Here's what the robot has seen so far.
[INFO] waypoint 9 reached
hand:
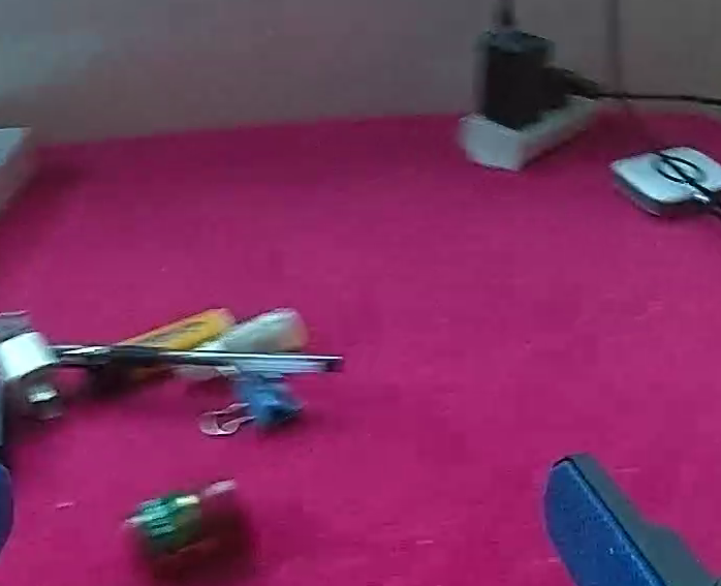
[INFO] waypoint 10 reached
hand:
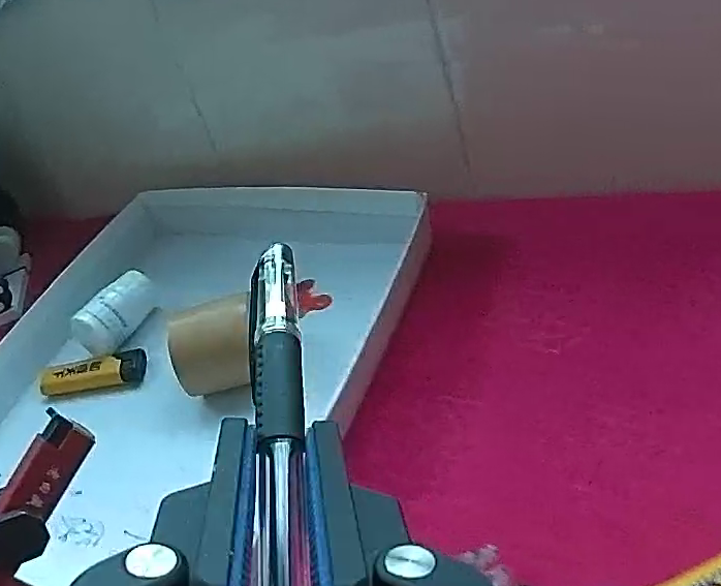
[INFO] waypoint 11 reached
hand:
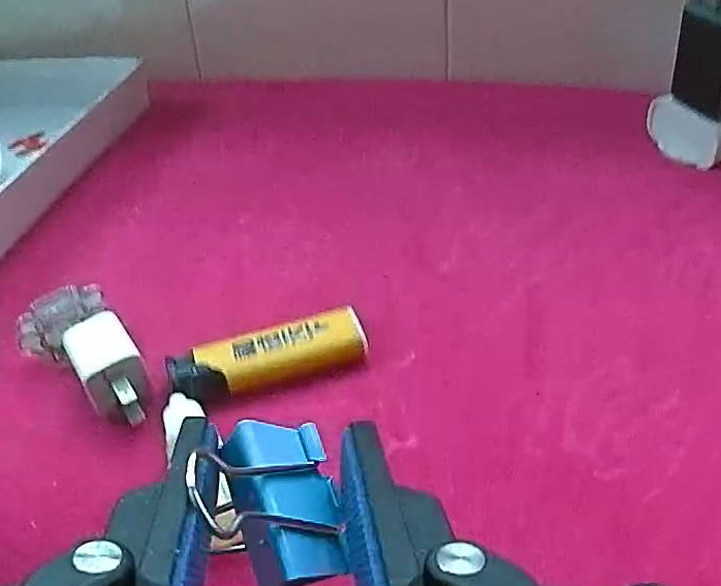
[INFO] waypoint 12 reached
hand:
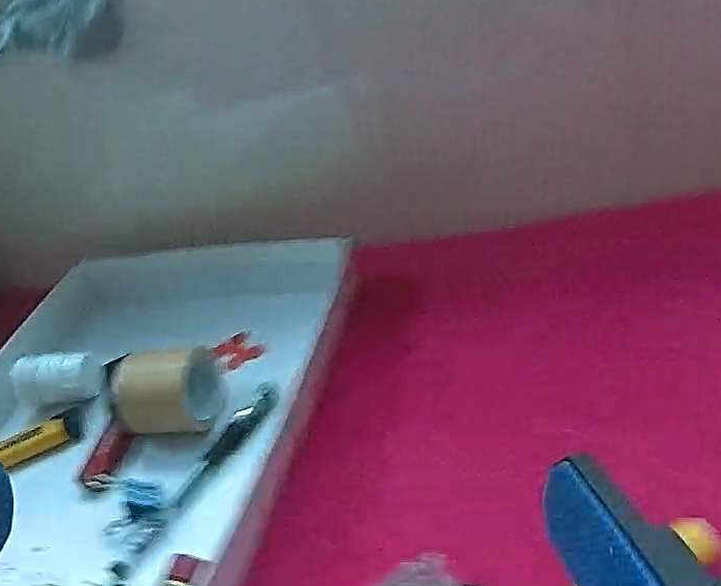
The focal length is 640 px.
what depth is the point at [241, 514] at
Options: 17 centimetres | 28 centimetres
28 centimetres
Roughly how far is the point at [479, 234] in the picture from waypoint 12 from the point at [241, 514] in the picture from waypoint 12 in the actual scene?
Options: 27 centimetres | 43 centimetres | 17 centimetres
27 centimetres
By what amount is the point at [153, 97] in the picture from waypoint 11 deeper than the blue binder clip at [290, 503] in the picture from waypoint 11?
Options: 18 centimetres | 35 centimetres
35 centimetres
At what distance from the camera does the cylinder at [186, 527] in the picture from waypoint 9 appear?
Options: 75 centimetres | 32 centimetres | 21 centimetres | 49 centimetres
21 centimetres
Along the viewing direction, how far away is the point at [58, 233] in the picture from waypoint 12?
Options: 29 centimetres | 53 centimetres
53 centimetres
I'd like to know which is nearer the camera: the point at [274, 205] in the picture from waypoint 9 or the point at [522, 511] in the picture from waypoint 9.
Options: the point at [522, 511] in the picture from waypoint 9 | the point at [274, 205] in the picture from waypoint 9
the point at [522, 511] in the picture from waypoint 9
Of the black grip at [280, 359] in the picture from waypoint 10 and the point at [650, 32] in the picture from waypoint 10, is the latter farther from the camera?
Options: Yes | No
Yes
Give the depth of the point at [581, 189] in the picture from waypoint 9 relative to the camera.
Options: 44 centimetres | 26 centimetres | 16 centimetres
44 centimetres
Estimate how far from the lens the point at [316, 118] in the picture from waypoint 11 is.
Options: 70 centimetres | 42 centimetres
42 centimetres
